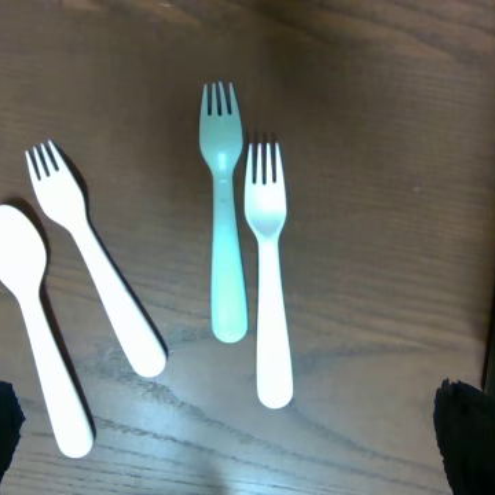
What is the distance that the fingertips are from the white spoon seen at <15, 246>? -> 21.9 centimeters
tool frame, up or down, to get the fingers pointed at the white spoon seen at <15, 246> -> down
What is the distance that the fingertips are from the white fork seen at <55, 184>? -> 21.4 centimeters
